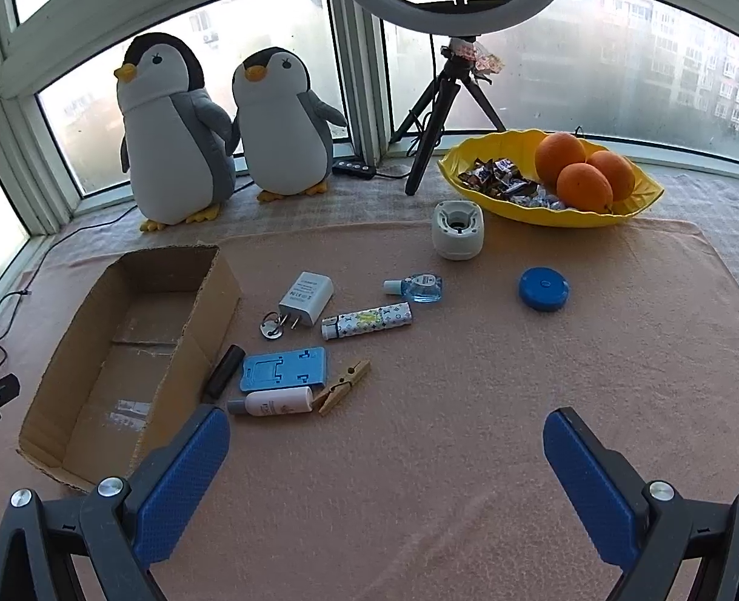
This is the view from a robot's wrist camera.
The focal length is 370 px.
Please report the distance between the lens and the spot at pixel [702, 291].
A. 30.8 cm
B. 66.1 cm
A

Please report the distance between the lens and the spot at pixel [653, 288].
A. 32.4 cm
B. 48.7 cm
A

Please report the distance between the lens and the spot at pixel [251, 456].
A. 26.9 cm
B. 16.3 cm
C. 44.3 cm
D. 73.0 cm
A

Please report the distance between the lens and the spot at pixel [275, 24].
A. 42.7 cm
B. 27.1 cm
A

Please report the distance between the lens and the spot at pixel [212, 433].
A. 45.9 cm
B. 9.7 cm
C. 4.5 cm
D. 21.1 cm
B

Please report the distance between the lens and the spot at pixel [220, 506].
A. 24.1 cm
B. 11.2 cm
A

